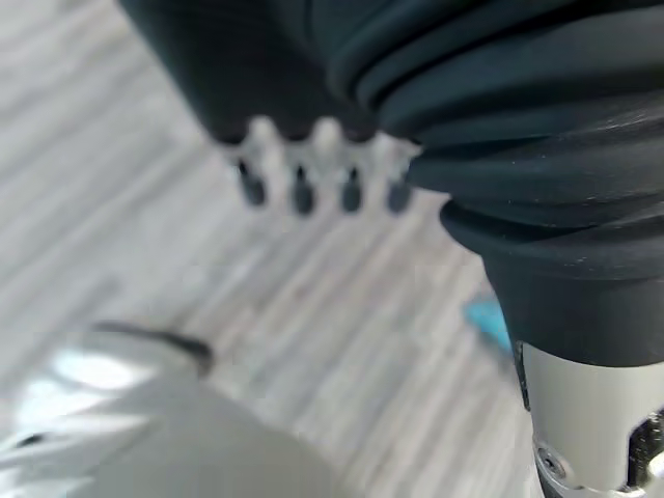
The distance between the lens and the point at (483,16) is 5cm.
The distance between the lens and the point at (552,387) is 10cm.
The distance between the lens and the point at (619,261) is 7cm.
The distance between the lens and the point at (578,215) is 7cm.
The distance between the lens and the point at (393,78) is 7cm.
